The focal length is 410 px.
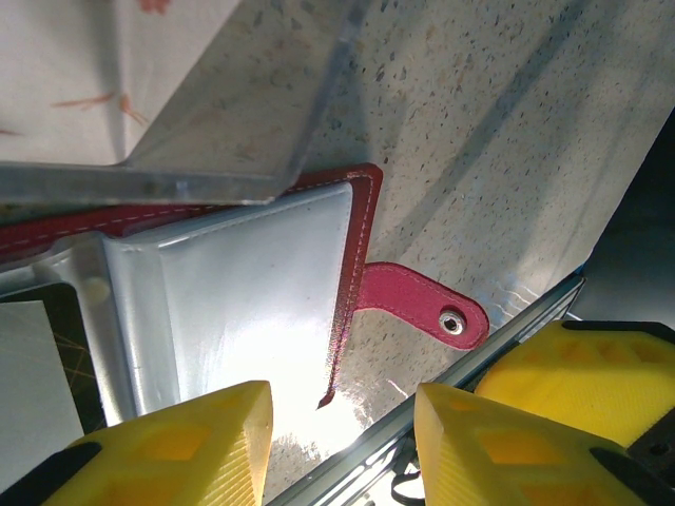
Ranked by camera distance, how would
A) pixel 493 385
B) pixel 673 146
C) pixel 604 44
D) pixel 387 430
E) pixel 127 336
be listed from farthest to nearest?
pixel 673 146 → pixel 387 430 → pixel 604 44 → pixel 493 385 → pixel 127 336

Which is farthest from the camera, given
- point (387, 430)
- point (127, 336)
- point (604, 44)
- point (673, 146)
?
point (673, 146)

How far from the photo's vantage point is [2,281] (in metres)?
0.062

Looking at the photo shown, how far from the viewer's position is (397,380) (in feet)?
0.780

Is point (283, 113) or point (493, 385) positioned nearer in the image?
point (283, 113)

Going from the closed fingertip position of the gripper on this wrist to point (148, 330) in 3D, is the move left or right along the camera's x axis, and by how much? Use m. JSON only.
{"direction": "left", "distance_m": 0.041}

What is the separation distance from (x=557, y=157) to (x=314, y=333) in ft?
0.647

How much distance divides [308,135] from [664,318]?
624mm

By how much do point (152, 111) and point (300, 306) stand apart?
0.065 m

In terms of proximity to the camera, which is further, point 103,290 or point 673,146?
point 673,146

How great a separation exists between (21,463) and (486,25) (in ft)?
0.547

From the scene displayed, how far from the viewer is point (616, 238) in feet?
1.805

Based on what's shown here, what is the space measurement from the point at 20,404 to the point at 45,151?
4.5 cm

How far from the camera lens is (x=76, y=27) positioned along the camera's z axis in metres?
0.060

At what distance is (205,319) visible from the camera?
94 millimetres

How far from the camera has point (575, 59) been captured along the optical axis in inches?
7.57

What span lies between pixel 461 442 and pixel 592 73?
0.230 m

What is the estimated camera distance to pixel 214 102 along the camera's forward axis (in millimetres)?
81

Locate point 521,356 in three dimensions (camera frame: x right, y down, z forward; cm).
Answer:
(5.7, 3.2, 12.7)

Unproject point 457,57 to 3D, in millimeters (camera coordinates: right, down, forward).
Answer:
(38, -62, 129)

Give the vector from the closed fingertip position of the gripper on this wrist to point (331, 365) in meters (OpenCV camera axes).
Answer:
(-0.003, 0.008, 0.061)

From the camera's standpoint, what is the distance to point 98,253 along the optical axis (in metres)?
0.072

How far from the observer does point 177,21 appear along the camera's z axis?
7.0 cm

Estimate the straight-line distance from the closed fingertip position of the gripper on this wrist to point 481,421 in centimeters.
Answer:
3.3

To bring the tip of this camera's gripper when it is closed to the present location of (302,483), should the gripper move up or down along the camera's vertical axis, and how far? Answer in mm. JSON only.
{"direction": "down", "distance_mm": 92}

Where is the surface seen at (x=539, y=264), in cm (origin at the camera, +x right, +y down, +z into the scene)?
(17.1, 1.0, 34.5)

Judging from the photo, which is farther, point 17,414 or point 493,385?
point 493,385
